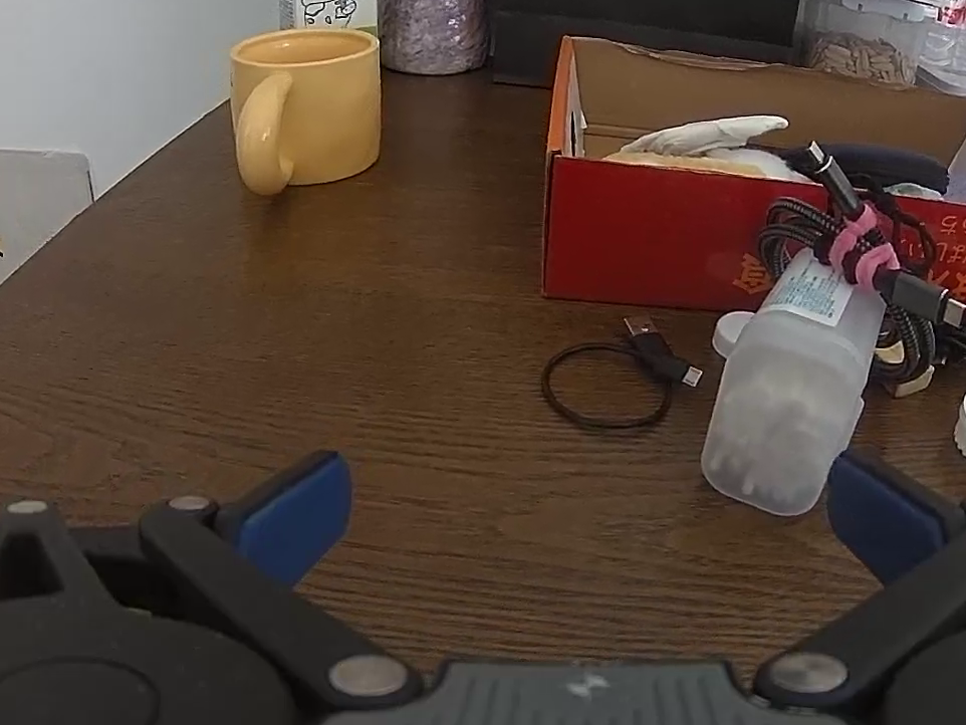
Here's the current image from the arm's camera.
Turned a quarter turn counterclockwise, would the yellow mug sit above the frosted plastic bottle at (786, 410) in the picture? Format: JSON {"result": "no"}
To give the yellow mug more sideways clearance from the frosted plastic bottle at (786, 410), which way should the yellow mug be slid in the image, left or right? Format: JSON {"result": "left"}
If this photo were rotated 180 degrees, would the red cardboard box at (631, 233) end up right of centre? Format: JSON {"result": "no"}
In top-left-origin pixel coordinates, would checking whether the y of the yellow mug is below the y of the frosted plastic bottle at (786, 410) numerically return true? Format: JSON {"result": "yes"}
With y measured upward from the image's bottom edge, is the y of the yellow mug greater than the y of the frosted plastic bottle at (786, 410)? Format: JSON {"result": "yes"}
